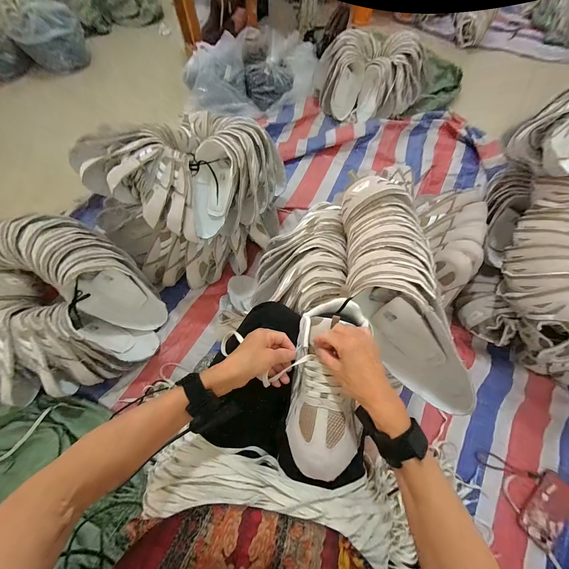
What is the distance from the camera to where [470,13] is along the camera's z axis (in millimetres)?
1202

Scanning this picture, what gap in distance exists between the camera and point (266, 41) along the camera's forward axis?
112.0 centimetres

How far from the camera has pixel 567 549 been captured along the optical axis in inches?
21.74

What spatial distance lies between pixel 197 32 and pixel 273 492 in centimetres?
153.2

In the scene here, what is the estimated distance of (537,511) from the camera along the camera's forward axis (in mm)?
587

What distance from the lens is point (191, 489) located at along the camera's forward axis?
1.056ft

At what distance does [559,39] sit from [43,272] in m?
2.377

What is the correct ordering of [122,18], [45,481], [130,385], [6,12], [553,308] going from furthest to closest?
[122,18], [6,12], [130,385], [553,308], [45,481]

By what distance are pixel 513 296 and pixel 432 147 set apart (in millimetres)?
746

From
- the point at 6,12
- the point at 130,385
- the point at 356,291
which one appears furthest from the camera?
the point at 6,12

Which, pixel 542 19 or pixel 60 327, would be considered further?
pixel 542 19

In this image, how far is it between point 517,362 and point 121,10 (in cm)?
218.9

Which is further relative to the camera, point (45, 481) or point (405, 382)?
point (405, 382)

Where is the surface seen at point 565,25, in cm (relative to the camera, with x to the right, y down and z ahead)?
(137.4, -126.3, 122.6)

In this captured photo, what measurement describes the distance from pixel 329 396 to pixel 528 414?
26.95 inches

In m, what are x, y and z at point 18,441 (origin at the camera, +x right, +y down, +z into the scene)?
(-0.610, 0.361, 0.575)

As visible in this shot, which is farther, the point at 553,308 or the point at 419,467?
the point at 553,308

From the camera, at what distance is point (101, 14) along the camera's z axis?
120.7 cm

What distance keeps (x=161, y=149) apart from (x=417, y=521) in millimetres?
831

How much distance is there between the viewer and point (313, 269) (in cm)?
51.5

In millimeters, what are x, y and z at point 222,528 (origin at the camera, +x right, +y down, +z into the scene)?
(-68, 264, 272)

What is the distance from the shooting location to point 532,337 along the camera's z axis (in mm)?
600

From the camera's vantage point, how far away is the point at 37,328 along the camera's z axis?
59.3 centimetres
